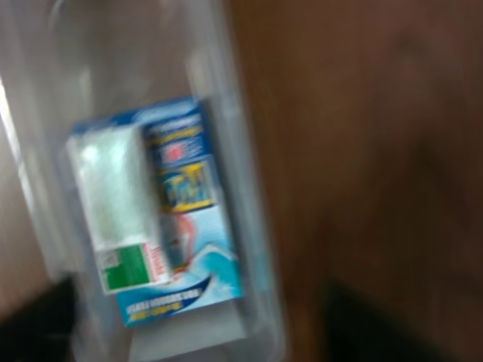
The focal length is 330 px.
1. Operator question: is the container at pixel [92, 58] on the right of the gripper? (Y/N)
N.
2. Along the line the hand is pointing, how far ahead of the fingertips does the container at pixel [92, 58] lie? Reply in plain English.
22.9 cm along the approach axis.
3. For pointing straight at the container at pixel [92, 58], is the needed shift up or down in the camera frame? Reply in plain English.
That's a move up.
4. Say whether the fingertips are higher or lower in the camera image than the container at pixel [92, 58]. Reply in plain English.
In the camera image, the fingertips appear lower than the container at pixel [92, 58].
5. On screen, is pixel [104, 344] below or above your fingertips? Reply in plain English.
Pixel [104, 344] appears below the fingertips in the picture.
